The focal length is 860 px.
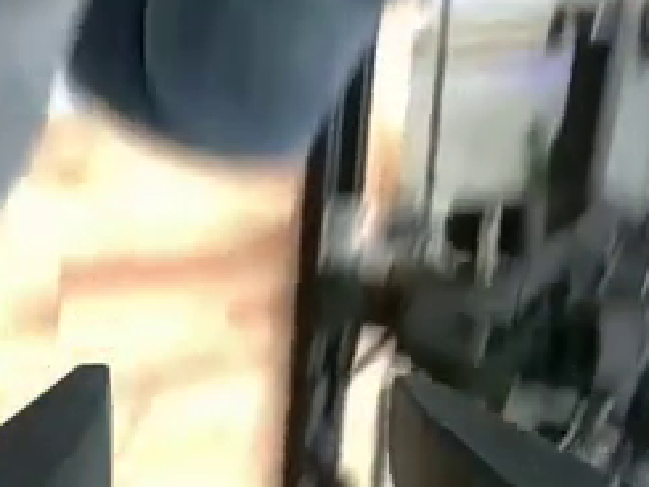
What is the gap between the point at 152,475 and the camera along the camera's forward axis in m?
0.63

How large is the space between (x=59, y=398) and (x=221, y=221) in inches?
22.40

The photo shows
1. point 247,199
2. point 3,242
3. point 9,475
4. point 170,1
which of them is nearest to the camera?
point 9,475

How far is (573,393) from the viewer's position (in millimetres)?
583

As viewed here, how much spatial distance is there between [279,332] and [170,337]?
0.483ft

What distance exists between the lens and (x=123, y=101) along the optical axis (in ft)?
1.04

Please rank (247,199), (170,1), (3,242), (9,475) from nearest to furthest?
(9,475)
(170,1)
(3,242)
(247,199)

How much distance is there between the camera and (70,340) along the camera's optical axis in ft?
1.77

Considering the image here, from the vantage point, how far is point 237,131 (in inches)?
12.87

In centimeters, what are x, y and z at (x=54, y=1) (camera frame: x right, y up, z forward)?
(-6.5, 5.8, 19.8)

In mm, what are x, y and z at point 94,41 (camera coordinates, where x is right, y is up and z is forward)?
(-84, 74, 306)

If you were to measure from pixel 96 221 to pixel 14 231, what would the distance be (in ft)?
0.23

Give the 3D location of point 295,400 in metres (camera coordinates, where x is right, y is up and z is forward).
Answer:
(-0.029, -0.144, 0.790)

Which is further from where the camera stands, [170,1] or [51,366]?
[51,366]

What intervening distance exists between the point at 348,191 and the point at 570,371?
281 millimetres

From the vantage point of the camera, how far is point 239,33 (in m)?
0.30

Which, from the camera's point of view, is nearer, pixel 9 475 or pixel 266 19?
pixel 9 475

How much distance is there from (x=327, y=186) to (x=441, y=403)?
67.7 centimetres

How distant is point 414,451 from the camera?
100mm

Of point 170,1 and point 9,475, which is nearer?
point 9,475

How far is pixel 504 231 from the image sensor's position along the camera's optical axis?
60.2 centimetres

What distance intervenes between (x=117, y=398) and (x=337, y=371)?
27.0cm

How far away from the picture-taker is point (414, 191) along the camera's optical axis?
0.92m
